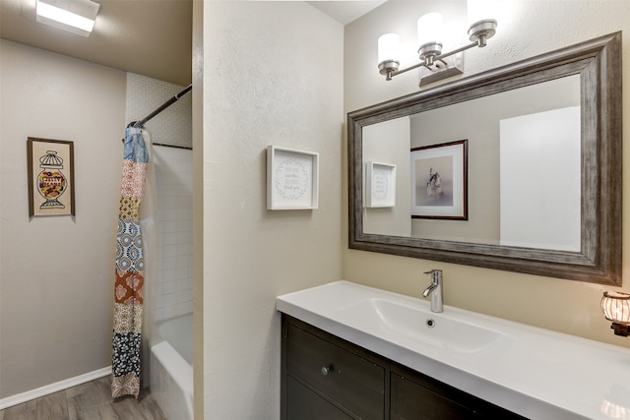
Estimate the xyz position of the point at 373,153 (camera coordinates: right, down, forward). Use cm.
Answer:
(33, -31, 168)

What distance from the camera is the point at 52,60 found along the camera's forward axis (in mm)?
2119

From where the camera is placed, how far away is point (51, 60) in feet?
6.94

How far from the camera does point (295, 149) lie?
1565 millimetres

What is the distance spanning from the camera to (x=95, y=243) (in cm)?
231

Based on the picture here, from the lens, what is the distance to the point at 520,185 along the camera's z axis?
46.3 inches

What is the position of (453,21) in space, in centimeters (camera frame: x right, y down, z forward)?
(62, -85, 135)

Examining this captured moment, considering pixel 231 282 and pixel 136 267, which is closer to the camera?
pixel 231 282

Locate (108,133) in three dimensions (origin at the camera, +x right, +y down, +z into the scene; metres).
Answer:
(-1.61, -0.60, 2.36)

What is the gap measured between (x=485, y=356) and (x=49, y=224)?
2.70 m

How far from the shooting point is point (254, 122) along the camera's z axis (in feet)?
4.64

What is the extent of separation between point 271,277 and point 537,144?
1.25 meters

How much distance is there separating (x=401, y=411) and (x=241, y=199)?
3.35ft

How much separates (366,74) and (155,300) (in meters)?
2.09

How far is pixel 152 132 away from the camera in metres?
2.55

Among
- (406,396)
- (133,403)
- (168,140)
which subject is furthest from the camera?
(168,140)

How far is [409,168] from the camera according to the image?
5.00 feet

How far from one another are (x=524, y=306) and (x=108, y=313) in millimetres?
2762

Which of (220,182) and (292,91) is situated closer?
(220,182)

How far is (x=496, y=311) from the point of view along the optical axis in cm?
123

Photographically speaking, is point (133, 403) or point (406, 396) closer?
point (406, 396)

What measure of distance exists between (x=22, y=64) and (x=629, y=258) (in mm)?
3344

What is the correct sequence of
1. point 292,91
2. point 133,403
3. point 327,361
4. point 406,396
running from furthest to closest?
point 133,403, point 292,91, point 327,361, point 406,396
